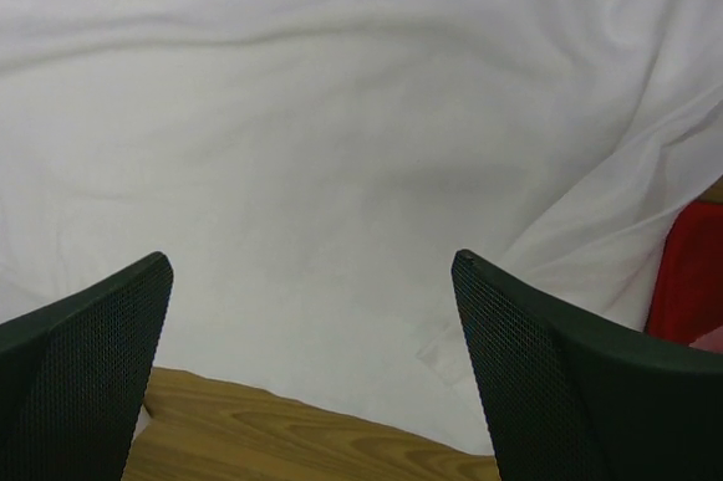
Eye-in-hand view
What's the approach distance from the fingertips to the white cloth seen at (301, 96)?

117mm

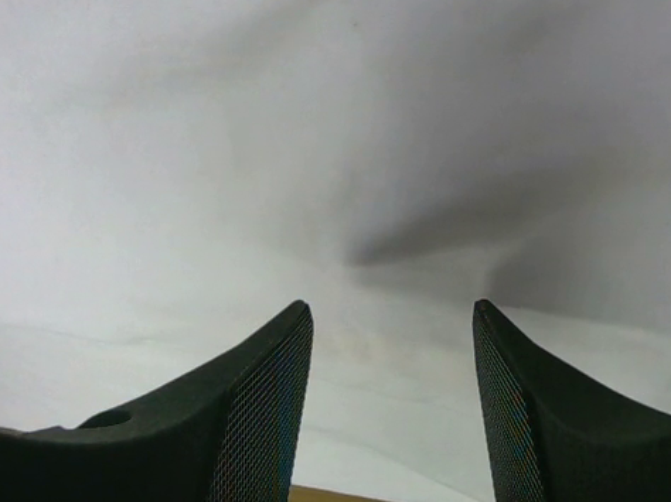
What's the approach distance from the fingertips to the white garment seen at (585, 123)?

17mm

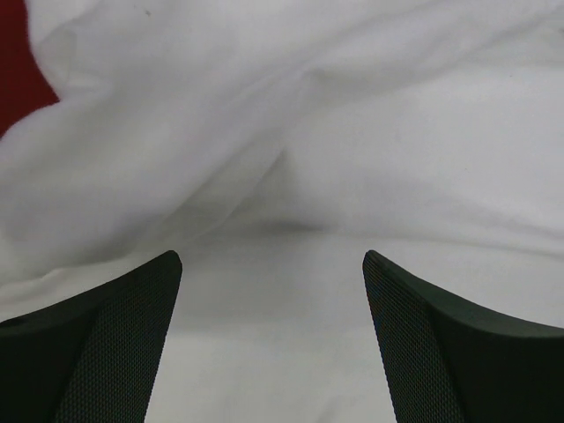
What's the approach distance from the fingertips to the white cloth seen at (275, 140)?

60mm

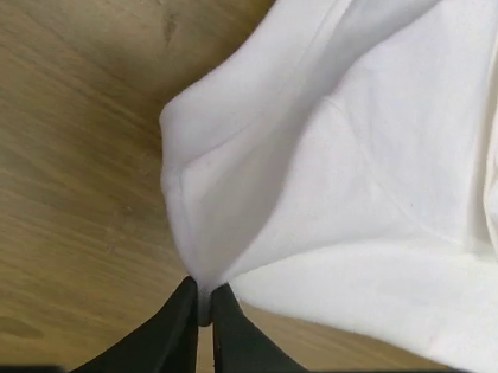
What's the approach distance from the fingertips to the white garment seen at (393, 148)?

94mm

